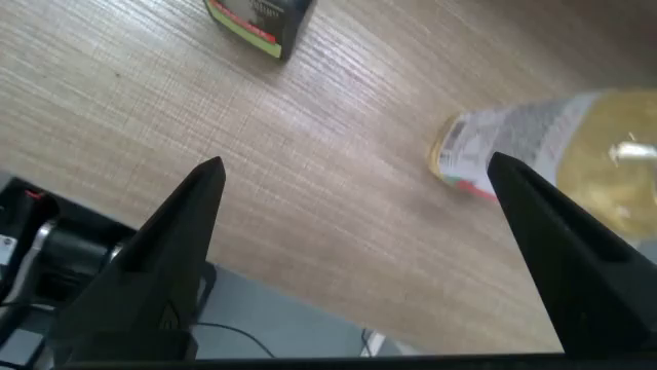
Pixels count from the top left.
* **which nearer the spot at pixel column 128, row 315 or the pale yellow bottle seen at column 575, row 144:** The spot at pixel column 128, row 315.
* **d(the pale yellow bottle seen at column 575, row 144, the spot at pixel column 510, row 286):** 0.206m.
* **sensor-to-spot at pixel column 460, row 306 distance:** 0.309m.
